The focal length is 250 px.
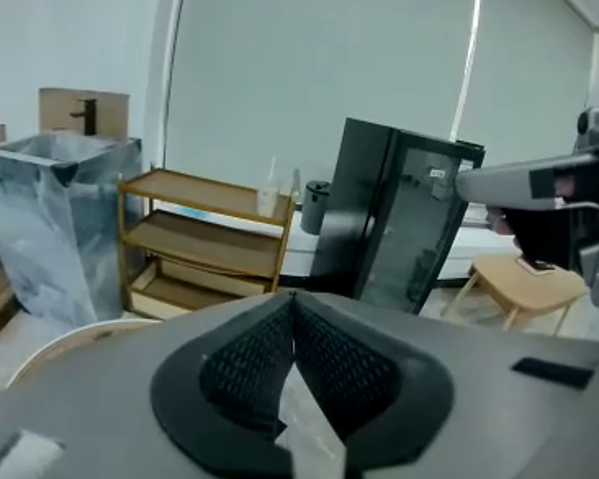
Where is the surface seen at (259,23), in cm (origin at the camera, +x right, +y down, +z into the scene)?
(-19.4, -105.6, 90.7)

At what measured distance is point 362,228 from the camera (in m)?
0.813

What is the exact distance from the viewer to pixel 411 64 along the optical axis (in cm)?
109.4

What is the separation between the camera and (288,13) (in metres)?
0.894

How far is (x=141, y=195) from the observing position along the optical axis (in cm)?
78.7

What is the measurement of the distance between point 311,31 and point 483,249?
185.3 cm

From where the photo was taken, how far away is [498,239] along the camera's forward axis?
1.778 metres

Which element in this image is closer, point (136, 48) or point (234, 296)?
point (136, 48)

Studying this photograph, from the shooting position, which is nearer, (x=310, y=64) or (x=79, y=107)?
(x=79, y=107)

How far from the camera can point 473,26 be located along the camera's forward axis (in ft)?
3.208

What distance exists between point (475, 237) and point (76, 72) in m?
2.733

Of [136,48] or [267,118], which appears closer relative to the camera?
[136,48]

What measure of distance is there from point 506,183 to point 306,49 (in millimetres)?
1273

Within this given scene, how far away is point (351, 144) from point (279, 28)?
745 mm

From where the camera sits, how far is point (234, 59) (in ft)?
3.265

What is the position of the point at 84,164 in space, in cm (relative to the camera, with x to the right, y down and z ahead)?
(-69.1, -20.0, 60.7)

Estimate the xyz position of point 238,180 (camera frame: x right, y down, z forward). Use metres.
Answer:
(-0.352, -0.329, 1.357)

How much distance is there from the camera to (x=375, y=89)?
1156mm

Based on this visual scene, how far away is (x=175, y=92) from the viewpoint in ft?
3.424

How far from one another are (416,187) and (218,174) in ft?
3.429

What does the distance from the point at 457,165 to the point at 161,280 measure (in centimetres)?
144.5

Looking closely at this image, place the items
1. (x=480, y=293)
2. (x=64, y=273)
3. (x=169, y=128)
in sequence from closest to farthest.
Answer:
(x=64, y=273) < (x=169, y=128) < (x=480, y=293)

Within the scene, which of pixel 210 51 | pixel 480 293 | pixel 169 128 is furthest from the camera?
pixel 480 293
